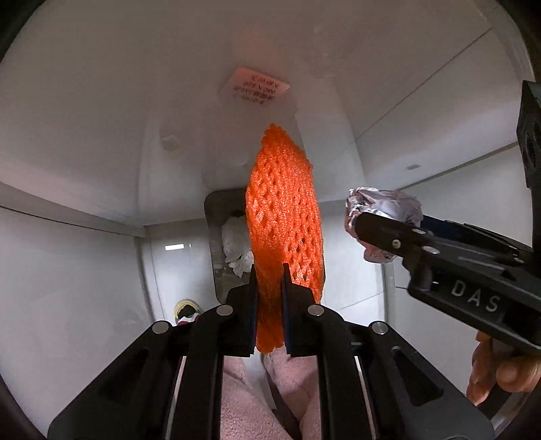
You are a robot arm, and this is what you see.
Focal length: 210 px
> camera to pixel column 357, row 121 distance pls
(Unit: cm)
17.4
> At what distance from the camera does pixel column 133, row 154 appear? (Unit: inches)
6.3
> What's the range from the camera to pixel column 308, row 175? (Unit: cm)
14.9
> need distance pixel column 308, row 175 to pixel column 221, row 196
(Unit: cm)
21.7
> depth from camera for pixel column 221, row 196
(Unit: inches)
13.3
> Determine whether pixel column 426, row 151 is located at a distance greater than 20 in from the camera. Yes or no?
no
